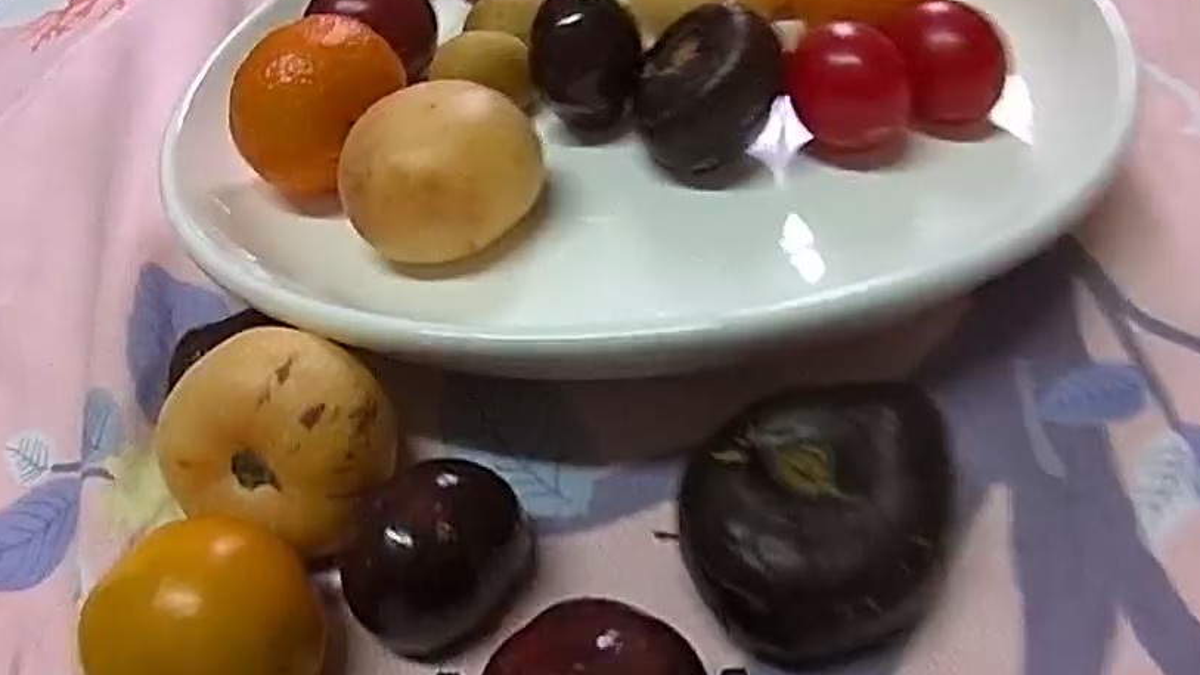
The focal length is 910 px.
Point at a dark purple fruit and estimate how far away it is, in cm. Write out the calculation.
Location: (440, 554)
Edge pixels: (374, 636), (497, 475)
Span in the image = sqrt((497 - 374)**2 + (636 - 475)**2) = 203 px
Actual span ~ 3.3 cm
Distance from the camera = focal length * actual span / span in the image = 910 * 3.3 / 203 = 14.8 cm
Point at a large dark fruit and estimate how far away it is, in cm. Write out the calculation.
Location: (816, 508)
Edge pixels: (680, 546), (951, 508)
Span in the image = sqrt((951 - 680)**2 + (546 - 508)**2) = 274 px
Actual span ~ 4.2 cm
Distance from the camera = focal length * actual span / span in the image = 910 * 4.2 / 274 = 13.9 cm
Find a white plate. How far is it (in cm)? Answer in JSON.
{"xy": [645, 275], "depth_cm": 18.9}
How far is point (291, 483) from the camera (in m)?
0.147
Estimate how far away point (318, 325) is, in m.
0.155
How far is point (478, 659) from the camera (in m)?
0.150
